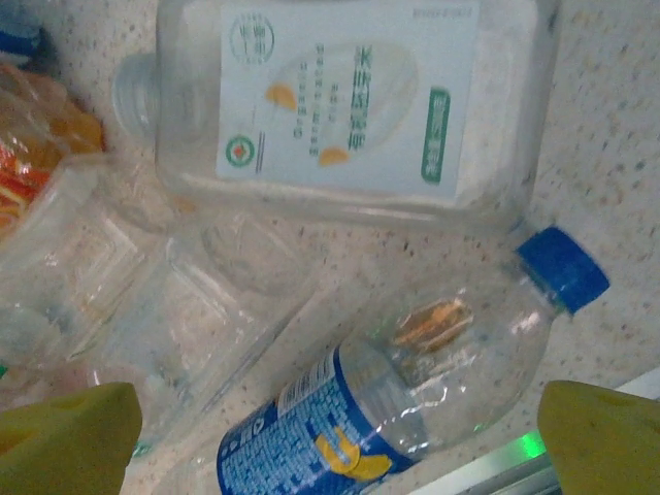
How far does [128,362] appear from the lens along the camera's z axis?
0.539 ft

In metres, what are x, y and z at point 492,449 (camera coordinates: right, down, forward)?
(0.080, 0.098, 0.198)

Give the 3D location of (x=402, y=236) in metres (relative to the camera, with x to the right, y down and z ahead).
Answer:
(0.033, -0.007, 0.190)

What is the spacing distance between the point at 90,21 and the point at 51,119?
0.063 m

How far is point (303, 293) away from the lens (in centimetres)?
20.7

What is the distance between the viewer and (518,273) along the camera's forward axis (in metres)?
0.160

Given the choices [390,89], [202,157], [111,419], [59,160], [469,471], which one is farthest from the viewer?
[469,471]

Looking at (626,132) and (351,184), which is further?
(626,132)

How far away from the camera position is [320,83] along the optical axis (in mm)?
137

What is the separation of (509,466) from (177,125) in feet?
0.718

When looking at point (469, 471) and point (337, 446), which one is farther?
point (469, 471)

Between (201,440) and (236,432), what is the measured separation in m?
0.072

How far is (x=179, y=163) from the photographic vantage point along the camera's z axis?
0.511 feet

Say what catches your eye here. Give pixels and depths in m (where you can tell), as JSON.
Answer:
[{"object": "crushed clear bottle", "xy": [155, 299]}, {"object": "white label", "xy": [340, 103], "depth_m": 0.137}]

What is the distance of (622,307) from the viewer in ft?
0.571

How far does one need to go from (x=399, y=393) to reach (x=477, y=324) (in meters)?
0.047

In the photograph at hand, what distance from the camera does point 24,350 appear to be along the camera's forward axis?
20.3 cm

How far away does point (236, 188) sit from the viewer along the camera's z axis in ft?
0.492
